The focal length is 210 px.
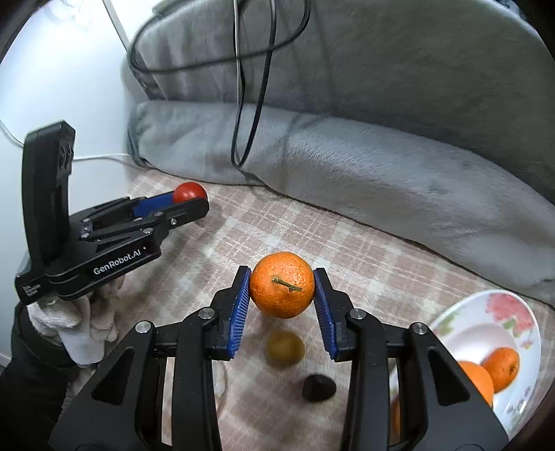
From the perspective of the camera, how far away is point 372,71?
11.5 centimetres

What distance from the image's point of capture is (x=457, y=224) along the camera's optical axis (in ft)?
0.387

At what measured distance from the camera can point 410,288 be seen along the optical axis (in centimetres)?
14.1

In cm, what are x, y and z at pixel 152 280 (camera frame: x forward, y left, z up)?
(19.1, 13.3, -6.5)

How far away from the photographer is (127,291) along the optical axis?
0.188m

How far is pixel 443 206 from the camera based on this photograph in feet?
0.387

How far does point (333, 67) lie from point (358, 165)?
0.260ft

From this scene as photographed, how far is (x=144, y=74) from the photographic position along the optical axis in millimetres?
213

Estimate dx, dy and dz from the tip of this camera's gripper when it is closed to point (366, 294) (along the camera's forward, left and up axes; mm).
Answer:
(19, -67, -22)

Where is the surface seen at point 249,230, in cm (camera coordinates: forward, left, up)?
(19.9, 2.8, -1.0)

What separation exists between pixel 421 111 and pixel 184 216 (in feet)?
0.649

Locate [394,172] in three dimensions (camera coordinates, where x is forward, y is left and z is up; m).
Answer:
(0.130, -0.080, 0.033)

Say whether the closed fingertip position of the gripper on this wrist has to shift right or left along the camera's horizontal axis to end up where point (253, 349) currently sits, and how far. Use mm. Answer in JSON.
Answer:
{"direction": "left", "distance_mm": 21}

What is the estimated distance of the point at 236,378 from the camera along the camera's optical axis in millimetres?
132

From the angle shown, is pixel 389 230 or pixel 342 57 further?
pixel 389 230

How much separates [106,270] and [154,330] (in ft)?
0.190

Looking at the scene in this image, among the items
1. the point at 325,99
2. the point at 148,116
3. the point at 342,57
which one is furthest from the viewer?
the point at 148,116

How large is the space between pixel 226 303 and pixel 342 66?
0.556ft

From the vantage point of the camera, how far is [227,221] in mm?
210

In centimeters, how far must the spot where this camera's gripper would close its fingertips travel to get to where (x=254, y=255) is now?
6.0

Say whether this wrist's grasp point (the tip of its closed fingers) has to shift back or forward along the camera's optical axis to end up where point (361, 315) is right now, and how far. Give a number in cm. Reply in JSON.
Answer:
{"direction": "back", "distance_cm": 5.4}

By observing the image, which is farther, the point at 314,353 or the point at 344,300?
the point at 314,353

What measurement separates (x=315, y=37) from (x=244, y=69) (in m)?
0.083

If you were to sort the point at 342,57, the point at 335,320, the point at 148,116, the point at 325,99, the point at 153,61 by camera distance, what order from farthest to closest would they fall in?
1. the point at 148,116
2. the point at 153,61
3. the point at 325,99
4. the point at 342,57
5. the point at 335,320

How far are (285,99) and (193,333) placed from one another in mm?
194

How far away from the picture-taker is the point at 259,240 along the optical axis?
0.192m

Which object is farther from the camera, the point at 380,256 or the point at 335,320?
the point at 380,256
